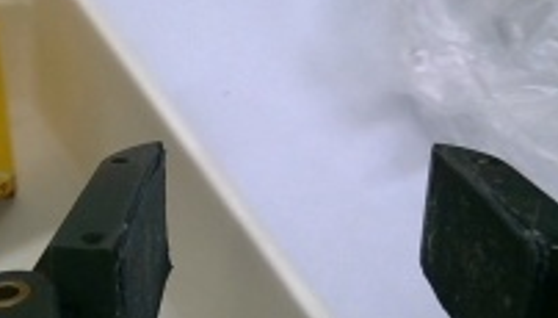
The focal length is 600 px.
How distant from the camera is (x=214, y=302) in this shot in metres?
0.182

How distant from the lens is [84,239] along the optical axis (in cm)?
7.6

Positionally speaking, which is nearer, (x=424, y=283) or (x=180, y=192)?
(x=180, y=192)

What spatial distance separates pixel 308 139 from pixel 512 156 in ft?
0.286

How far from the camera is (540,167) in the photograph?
260 millimetres

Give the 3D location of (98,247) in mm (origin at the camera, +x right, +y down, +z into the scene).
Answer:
(-23, 11, 73)

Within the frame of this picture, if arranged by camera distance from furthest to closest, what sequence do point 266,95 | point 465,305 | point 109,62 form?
point 266,95, point 109,62, point 465,305

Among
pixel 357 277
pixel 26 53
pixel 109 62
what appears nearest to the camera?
pixel 109 62

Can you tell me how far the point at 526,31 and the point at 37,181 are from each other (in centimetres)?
26.7

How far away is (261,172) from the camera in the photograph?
0.252 metres

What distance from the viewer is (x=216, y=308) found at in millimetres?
183

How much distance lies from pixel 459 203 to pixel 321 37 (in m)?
0.211

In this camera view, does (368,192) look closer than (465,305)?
No

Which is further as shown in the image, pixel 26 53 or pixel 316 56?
pixel 316 56

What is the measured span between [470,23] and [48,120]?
22.0 cm

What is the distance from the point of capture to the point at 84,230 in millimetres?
77

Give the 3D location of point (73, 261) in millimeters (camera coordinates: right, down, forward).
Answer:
(-26, 13, 73)

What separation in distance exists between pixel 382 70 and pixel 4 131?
18.5cm

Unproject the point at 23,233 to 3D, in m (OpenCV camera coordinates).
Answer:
(-0.091, 0.026, 0.206)

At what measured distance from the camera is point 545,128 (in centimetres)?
26.3

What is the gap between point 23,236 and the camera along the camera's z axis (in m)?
0.206

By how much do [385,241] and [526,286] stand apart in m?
0.179

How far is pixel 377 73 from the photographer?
0.972 feet
